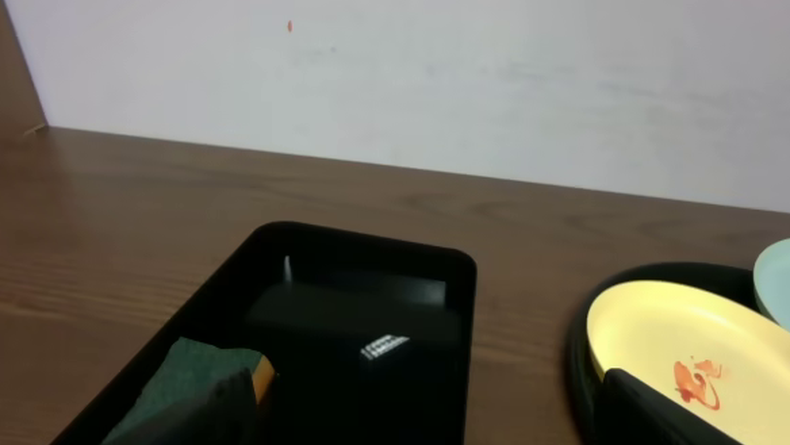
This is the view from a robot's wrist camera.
Operator: In this wrist-cam shot, is the yellow plate at x=714, y=379 on the left or the right side of the fingers? Tell me briefly.
Robot: Easy: right.
Operator: Determine the left-right offset of the sponge at x=195, y=372 from the fingertips. Tell me briefly.
Robot: Should be 13.1cm left.
Operator: From this vantage point, how far off is the yellow plate at x=714, y=379? Tell me briefly.
Robot: It's about 32.3cm away.
